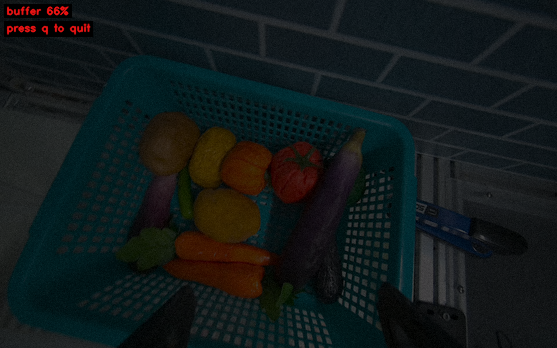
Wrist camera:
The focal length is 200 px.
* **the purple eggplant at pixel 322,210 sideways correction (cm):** 5 to the right
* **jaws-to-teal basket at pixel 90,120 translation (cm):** 20 to the left, 5 up, 15 forward
